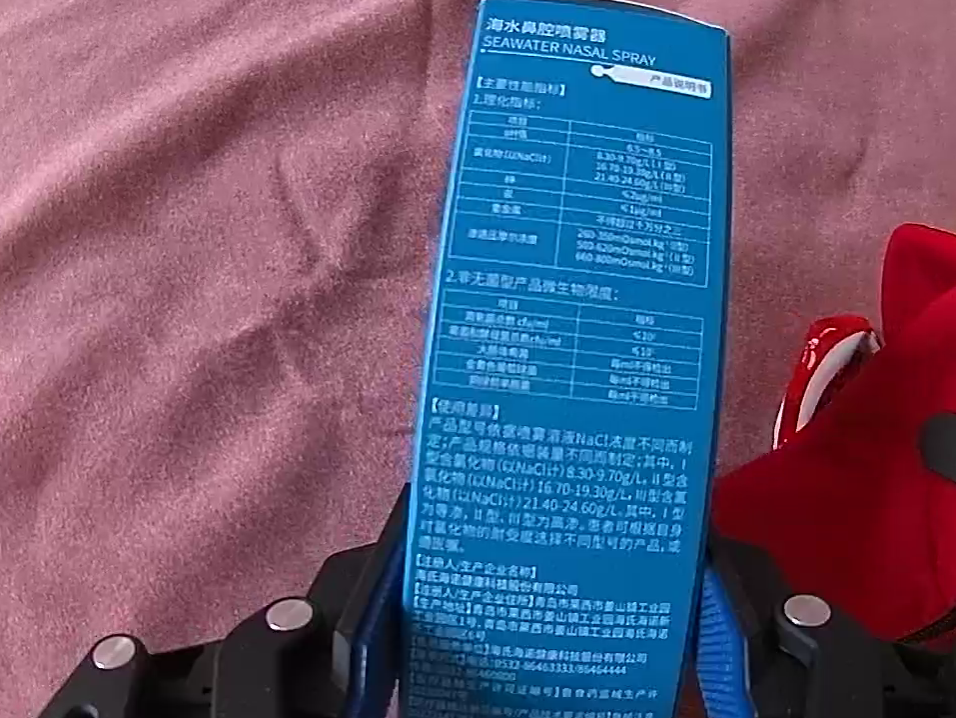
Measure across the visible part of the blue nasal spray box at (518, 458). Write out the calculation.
Physical span ≈ 4.4 cm
Edges: (415, 449), (709, 477)
Apparent span = √((709 − 415)² + (477 − 449)²) = 295 px
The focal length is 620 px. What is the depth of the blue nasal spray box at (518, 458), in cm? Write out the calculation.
Distance from the camera = focal length × physical span ÷ apparent span = 620 × 4.4 ÷ 295 = 9.2 cm
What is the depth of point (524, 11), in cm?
9.3
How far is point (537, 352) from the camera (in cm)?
8.9
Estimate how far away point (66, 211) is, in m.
0.143
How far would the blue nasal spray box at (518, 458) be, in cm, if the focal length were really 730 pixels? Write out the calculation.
Distance from the camera = focal length × physical span ÷ apparent span = 730 × 4.4 ÷ 295 = 10.9 cm
